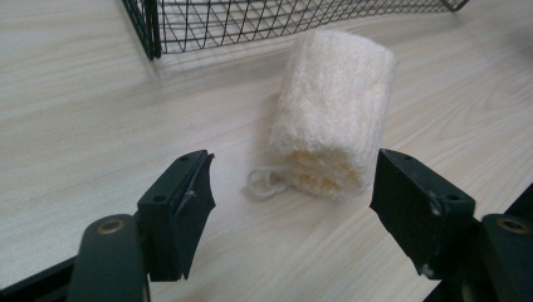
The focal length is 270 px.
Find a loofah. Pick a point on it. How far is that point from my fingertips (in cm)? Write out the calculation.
Where the fingertips would meet: at (289, 169), depth ≈ 11.4 cm
Loofah: at (333, 113), depth ≈ 12.6 cm
Ahead = object depth - fingertip depth = 12.6 - 11.4 = 1.2 cm
Right of the fingertips ≈ 2.1 cm
Down from the fingertips ≈ -2.5 cm
Total distance = √(ahead² + right² + down²) = √(1.2² + 2.1² + (-2.5)²) = 3.5 cm
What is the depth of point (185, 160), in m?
0.091
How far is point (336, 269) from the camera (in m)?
0.155
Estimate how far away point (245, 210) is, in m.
0.155
